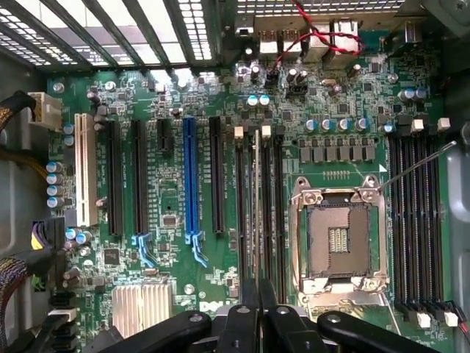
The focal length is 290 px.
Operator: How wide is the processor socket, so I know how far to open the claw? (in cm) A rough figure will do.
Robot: 8 cm
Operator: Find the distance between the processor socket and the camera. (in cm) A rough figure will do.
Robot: 23 cm
